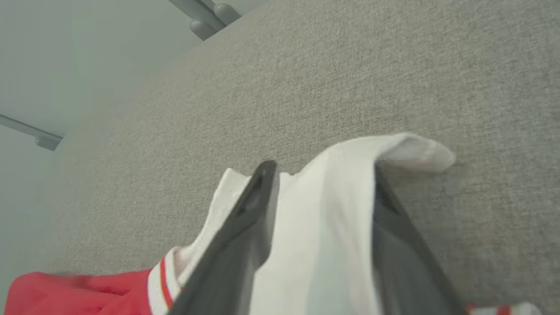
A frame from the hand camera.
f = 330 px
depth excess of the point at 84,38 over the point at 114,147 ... 41.8cm
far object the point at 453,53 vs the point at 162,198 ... The point at 162,198
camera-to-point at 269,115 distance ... 19.6cm
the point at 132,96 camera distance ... 36.5cm
